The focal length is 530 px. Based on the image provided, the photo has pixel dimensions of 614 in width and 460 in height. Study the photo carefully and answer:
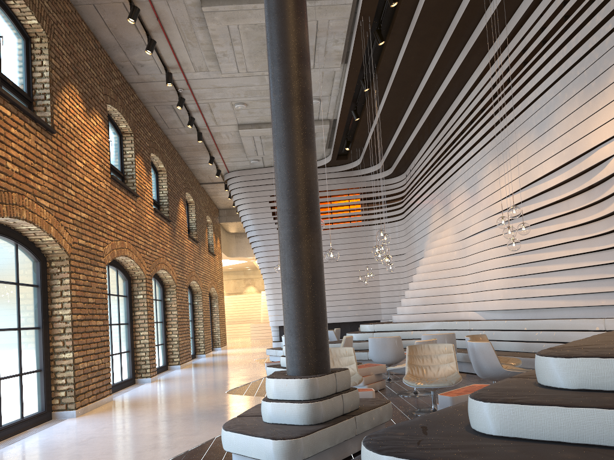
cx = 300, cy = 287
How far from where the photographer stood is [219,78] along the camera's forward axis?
1079 cm

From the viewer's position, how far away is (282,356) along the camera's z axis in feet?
29.3

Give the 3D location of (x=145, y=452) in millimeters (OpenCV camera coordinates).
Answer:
(-1471, 1567, 5003)

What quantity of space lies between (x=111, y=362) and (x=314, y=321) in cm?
666

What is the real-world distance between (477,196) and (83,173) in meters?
6.74

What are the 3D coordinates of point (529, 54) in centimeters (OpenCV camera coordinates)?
(323, -330, 747)

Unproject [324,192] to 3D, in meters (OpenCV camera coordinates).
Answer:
(0.76, -3.08, 17.23)

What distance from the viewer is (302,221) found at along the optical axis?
439 cm

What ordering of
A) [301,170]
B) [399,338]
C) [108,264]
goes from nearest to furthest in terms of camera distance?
[301,170] < [399,338] < [108,264]

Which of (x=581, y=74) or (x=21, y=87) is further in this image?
(x=21, y=87)

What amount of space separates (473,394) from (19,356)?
5824mm

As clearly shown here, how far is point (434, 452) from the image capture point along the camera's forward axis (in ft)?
7.80

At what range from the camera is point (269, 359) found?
15214 mm

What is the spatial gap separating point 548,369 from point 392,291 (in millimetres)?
13807

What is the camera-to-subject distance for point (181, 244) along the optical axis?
49.8ft

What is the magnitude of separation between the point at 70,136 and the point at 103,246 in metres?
1.86

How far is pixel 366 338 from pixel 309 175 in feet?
25.2

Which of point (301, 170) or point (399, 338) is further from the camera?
point (399, 338)

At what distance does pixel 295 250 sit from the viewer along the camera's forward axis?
14.4 feet

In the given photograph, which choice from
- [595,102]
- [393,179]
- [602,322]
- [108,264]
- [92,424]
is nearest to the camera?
[595,102]

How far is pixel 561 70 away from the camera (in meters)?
6.51

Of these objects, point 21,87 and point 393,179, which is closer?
point 21,87

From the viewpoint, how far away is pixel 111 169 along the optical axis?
401 inches
